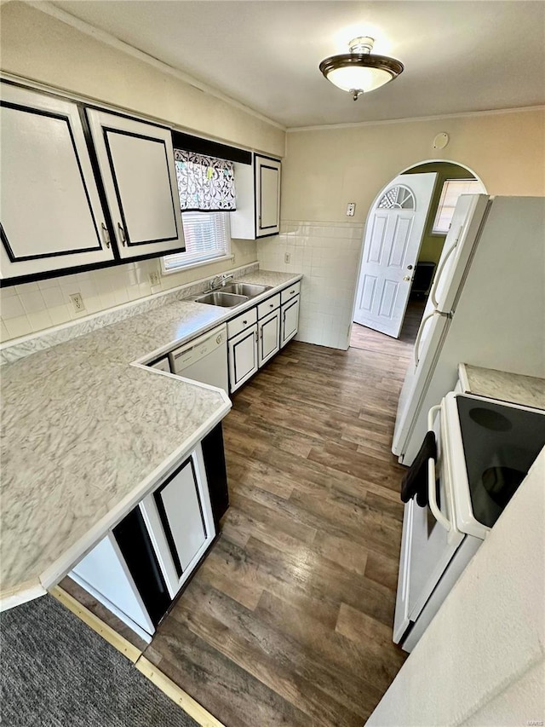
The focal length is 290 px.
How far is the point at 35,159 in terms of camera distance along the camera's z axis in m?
1.28

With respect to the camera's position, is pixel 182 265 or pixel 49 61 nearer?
pixel 49 61

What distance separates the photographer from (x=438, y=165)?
5.16 metres

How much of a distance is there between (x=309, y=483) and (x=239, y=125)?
2.93 metres

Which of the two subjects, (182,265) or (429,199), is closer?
(182,265)

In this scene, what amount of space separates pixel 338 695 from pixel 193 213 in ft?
10.7

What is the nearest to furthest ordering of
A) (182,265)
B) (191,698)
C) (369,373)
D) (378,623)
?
(191,698), (378,623), (182,265), (369,373)

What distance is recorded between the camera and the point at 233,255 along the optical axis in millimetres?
3301

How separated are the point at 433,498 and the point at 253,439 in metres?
1.54

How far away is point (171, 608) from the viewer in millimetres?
1372

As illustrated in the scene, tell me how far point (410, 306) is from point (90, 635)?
5.91m

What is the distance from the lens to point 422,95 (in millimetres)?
2102

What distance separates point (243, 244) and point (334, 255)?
1067mm

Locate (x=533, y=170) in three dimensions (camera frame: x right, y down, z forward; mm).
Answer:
(2105, -1559, 2350)

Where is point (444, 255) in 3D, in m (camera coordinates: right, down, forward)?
(1.05, -0.66, 1.78)

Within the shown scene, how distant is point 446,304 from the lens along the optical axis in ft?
5.25

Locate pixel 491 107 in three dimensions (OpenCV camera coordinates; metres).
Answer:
(1.72, -2.01, 2.29)

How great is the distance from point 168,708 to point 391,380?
2914 mm

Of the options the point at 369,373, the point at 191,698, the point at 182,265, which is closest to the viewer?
the point at 191,698

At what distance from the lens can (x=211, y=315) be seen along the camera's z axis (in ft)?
7.45

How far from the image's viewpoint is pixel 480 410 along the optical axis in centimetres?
127

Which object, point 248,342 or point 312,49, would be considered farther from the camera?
point 248,342

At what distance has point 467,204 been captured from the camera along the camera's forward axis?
1479 mm
